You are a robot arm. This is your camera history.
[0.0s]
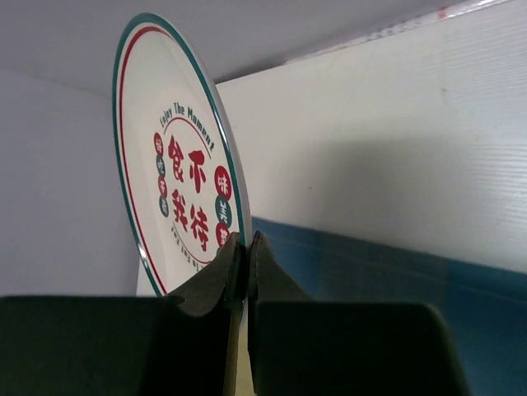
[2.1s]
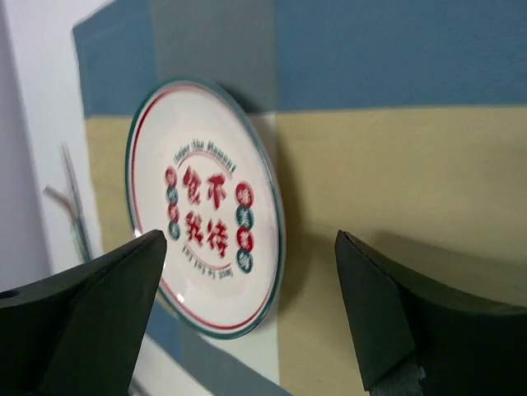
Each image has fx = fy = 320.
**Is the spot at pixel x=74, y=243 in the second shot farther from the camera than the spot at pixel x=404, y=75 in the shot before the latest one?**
Yes

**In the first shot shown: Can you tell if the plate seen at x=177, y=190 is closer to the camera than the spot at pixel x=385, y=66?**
Yes

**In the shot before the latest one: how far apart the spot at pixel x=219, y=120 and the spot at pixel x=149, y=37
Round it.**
9 centimeters

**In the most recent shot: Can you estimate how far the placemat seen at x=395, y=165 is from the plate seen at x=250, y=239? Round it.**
11 centimeters

